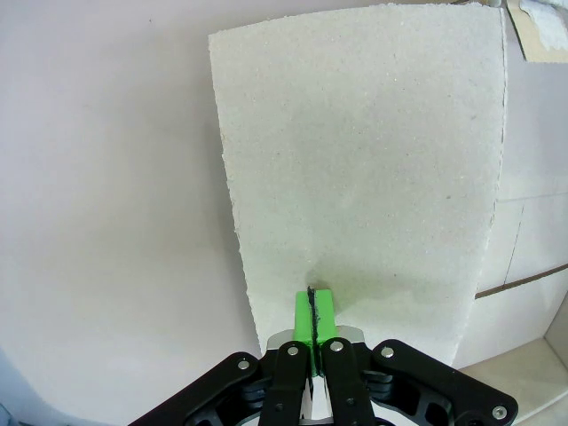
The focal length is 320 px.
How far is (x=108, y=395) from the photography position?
317mm

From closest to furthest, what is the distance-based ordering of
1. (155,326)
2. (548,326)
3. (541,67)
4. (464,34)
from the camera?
(464,34) < (541,67) < (155,326) < (548,326)

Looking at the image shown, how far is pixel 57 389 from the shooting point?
323 millimetres

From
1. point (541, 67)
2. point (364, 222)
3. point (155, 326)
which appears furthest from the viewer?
point (155, 326)

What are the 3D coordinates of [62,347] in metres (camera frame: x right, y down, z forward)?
(-0.246, 0.145, 0.278)

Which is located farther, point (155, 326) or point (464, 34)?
point (155, 326)

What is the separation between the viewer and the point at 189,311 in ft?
0.82

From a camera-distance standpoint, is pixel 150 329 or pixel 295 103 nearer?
pixel 295 103

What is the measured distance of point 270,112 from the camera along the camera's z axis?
117 millimetres

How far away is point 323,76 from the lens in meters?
0.11

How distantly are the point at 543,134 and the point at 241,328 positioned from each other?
11.83 inches

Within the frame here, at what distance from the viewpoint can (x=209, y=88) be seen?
7.00 inches

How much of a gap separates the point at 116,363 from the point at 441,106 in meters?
0.35

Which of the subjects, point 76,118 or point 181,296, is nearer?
point 76,118

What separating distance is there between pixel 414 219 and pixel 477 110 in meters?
0.05

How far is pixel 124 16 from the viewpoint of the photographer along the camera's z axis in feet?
0.50

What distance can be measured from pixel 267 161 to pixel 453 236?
8.1cm

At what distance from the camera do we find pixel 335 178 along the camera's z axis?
4.79 inches

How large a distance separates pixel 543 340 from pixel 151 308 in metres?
0.47

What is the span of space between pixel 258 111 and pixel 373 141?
0.04 meters

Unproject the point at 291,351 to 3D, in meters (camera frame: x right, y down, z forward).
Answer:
(0.003, 0.045, 0.101)

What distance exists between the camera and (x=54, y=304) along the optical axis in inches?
9.86

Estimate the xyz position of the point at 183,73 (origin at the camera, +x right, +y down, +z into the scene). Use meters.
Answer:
(-0.060, -0.086, 0.173)
